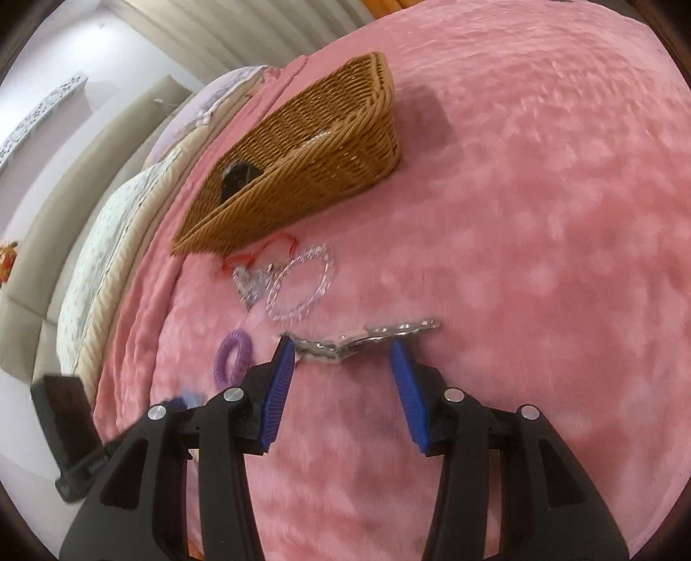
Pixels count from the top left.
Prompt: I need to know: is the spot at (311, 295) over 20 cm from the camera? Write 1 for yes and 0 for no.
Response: 0

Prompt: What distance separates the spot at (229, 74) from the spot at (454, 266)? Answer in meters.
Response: ~1.435 m

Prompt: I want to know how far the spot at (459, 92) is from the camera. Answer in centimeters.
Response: ~18.1 cm

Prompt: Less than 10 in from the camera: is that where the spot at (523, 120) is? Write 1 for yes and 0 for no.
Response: 1

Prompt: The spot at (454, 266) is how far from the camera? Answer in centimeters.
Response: ~12.3 cm

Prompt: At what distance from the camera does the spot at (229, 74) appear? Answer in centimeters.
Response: ~92.5 cm

